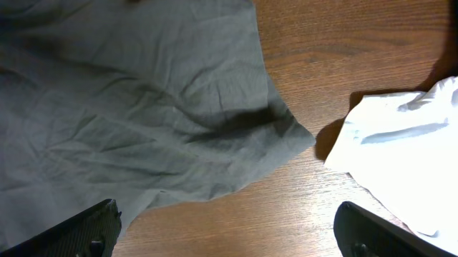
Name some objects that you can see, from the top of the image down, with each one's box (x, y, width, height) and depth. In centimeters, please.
- gray cloth: [0, 0, 315, 247]; 24.7 cm
- white cloth: [325, 77, 133, 178]; 24.4 cm

